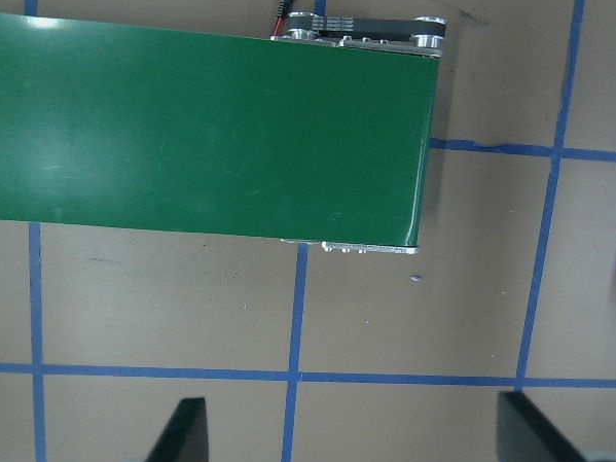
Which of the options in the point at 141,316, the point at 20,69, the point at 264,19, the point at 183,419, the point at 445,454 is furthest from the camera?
the point at 445,454

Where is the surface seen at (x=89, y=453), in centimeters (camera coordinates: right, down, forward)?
(-21.7, 22.1, 47.6)

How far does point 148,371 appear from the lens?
46.4cm

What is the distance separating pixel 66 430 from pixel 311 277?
0.933 feet

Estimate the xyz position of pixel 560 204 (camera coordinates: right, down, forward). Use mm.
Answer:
(247, -26, 460)

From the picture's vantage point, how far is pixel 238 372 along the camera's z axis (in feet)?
1.54

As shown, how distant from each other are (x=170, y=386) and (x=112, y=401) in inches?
2.28

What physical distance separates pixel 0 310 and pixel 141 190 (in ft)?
0.67

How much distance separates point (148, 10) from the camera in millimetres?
400

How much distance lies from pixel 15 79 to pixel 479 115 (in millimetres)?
381

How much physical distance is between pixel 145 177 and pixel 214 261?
0.381 ft

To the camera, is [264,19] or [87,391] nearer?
[264,19]

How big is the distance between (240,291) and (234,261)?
0.03 meters

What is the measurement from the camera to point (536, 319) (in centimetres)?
48.2

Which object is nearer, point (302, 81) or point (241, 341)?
point (302, 81)

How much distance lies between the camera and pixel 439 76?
428 millimetres

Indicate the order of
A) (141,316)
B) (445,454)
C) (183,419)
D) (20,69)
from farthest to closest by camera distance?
1. (445,454)
2. (141,316)
3. (20,69)
4. (183,419)

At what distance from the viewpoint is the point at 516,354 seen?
1.602 feet

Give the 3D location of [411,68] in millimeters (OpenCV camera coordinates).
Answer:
(78, -123, 357)

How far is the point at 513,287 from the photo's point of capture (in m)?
0.47

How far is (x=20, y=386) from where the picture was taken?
1.502 feet

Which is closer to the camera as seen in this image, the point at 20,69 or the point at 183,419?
the point at 183,419

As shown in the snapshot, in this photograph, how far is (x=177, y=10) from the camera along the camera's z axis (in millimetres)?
402
